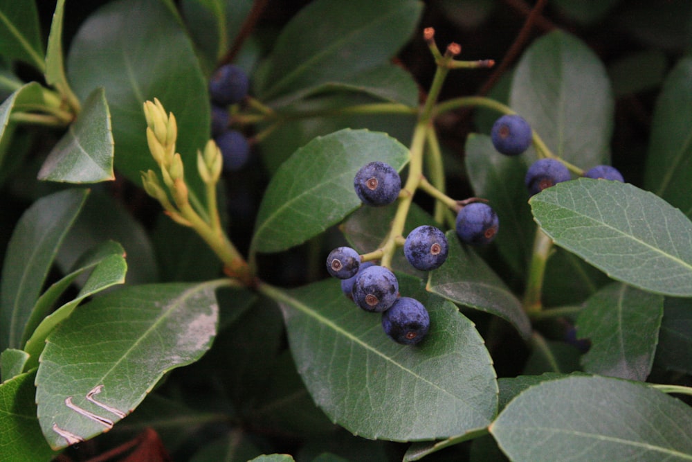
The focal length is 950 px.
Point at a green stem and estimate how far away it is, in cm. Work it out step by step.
Pixel: (537, 273)
Edge pixels: (530, 315), (543, 232)
Size in pixels = sqrt((543 - 530)^2 + (315 - 232)^2) = 84 px
Actual size ≈ 2.0 cm
Distance = focal length * actual size / size in pixels = 950 * 2.0 / 84 = 22.6 cm
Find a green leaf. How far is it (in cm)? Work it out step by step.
Pixel: (389, 366)
Edge pixels: (262, 287), (495, 408)
Size in pixels = sqrt((495 - 262)^2 + (408 - 287)^2) = 263 px
Actual size ≈ 5.3 cm
Distance = focal length * actual size / size in pixels = 950 * 5.3 / 263 = 19.1 cm
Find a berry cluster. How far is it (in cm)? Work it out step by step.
Pixel: (542, 168)
Edge pixels: (490, 131), (622, 181)
Size in pixels = sqrt((622 - 490)^2 + (181 - 131)^2) = 141 px
Actual size ≈ 3.3 cm
Distance = focal length * actual size / size in pixels = 950 * 3.3 / 141 = 22.2 cm
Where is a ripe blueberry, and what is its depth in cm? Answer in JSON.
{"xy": [377, 183], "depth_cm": 19.5}
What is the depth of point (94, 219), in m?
0.245
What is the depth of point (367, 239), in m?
0.208
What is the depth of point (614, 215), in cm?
18.9
